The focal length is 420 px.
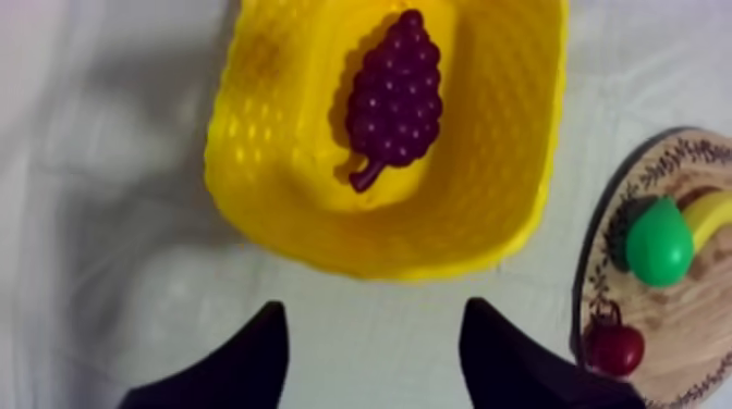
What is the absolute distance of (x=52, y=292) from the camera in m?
0.31

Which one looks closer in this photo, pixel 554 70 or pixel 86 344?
pixel 554 70

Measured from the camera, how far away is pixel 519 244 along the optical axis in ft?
0.72

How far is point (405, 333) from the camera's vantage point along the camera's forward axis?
33.3 centimetres

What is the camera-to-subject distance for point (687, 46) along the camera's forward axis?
0.33 m

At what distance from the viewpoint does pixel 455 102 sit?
12.08 inches

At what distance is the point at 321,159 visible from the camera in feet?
1.02

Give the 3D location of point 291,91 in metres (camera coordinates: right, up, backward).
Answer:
(-0.053, 0.083, -0.290)

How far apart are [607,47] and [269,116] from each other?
0.31 meters

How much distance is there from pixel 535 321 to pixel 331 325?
6.97 inches

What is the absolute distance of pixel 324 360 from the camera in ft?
1.08

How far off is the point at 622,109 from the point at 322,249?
1.007ft

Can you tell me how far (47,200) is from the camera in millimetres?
300

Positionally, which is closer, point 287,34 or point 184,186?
point 287,34

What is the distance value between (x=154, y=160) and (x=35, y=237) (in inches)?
6.01

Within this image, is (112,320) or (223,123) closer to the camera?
(223,123)

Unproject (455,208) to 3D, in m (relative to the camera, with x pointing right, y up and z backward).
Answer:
(0.061, 0.000, -0.280)
